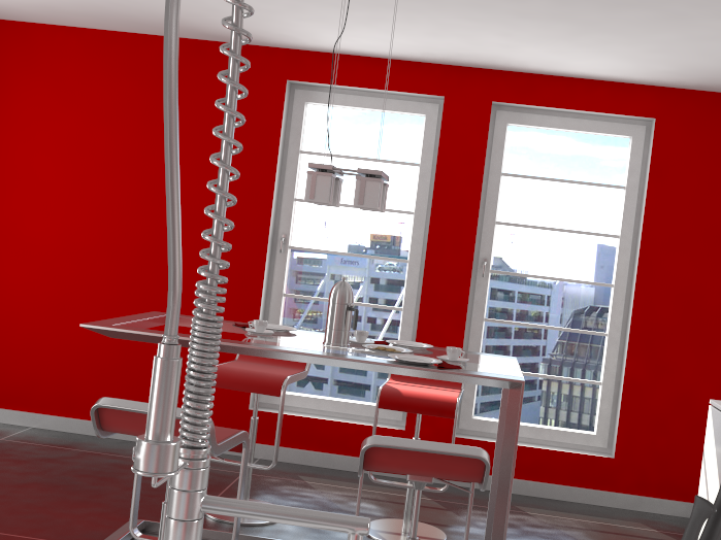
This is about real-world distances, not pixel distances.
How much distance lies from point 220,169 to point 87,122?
5.29m

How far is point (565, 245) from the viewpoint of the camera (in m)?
5.71

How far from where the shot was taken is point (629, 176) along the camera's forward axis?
222 inches

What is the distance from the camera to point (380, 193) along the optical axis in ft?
12.0

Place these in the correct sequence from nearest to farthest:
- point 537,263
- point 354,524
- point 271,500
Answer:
point 354,524 → point 271,500 → point 537,263

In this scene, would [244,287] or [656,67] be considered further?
[244,287]

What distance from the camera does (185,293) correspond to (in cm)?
590

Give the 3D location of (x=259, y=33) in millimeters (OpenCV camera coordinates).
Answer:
(-599, -1408, 5462)

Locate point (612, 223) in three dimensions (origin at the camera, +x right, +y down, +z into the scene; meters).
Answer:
(1.58, -0.29, 5.67)

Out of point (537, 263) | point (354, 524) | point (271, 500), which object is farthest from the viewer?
point (537, 263)

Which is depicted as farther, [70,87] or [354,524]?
[70,87]

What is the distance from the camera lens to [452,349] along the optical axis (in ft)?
12.0

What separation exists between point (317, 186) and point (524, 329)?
2.50m

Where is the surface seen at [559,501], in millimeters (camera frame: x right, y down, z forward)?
(1222, 1421, 5572)

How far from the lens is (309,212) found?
5.92 meters

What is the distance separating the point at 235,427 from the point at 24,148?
2262 millimetres

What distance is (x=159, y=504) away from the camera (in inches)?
185

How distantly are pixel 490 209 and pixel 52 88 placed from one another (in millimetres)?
2928

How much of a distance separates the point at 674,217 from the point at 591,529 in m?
1.92

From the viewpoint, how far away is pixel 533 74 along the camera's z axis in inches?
220

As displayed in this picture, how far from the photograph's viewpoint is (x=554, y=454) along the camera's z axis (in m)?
5.62

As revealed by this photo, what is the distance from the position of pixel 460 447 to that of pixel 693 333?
3227mm

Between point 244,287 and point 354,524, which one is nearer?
point 354,524
